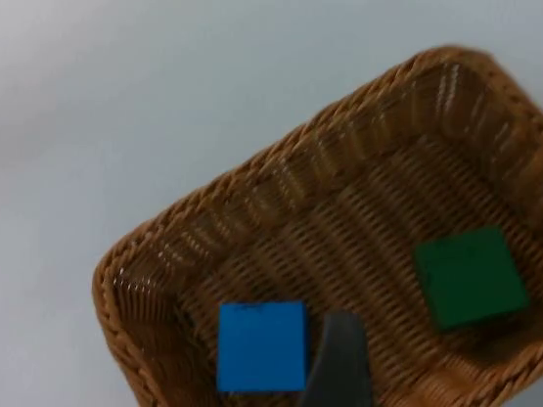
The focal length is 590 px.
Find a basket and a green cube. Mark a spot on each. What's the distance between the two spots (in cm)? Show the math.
Basket: pixel (271, 167), depth ≈ 37.5 cm
Green cube: pixel (468, 275), depth ≈ 34.1 cm
Gap in the image plane ≈ 12.9 cm
Depth gap = 37.5 - 34.1 = 3.4 cm
Straight-line distance = √(gap in the image plane² + depth gap²) = √(12.9² + 3.4²) = 13.3 cm
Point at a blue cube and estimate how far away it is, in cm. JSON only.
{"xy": [263, 346], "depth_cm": 34.2}
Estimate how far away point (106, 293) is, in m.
0.357
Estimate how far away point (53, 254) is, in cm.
43.8
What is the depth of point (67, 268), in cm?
43.3
